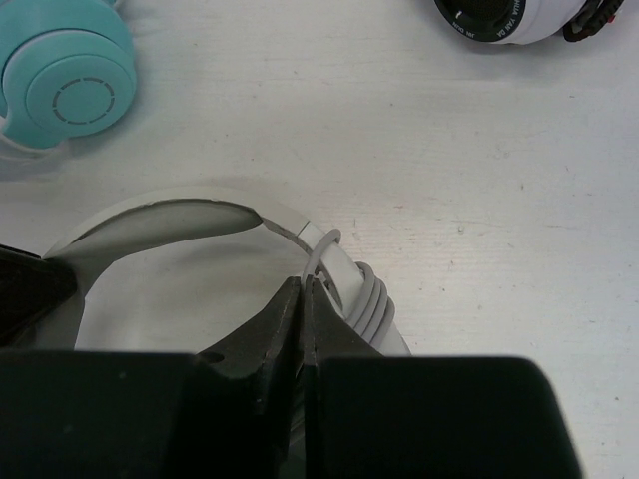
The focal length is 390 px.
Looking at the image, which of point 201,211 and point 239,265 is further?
point 239,265

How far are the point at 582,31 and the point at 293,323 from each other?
0.224 m

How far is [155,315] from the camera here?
246 mm

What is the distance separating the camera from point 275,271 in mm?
246

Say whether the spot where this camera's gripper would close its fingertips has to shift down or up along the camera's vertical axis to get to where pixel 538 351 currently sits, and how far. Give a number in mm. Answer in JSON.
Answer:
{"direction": "down", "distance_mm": 47}

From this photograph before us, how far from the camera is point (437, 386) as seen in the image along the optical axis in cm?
3.2

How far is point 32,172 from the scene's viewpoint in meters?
0.261

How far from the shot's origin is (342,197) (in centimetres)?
24.9

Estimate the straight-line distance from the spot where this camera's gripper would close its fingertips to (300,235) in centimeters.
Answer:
2.7

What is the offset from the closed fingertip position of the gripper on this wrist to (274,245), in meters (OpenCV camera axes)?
(-0.023, -0.016, 0.099)

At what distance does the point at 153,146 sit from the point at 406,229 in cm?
17.5

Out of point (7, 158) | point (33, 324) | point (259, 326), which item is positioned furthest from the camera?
point (7, 158)

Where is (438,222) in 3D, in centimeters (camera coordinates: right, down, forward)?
(7.4, -1.5, 24.4)

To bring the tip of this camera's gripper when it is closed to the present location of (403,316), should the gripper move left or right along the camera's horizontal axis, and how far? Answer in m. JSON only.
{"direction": "right", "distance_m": 0.058}

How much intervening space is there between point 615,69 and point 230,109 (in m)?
0.252

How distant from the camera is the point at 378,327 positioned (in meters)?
0.166

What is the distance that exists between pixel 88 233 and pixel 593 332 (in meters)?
0.278

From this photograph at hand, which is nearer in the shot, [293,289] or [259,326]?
[259,326]

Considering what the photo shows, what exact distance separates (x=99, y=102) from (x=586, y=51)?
307 millimetres

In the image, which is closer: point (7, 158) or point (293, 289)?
point (293, 289)

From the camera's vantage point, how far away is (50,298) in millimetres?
164

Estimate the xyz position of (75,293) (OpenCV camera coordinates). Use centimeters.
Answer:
(-11.5, 2.3, 18.2)

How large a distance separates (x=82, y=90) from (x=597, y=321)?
32.6 cm

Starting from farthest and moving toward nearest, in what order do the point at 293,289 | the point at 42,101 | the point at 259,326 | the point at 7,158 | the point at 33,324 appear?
the point at 7,158 → the point at 42,101 → the point at 33,324 → the point at 293,289 → the point at 259,326

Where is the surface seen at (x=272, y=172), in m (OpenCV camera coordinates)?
(-0.031, -0.047, 0.254)

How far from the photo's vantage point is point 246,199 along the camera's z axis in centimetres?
17.7

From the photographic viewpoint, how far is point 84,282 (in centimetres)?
18.2
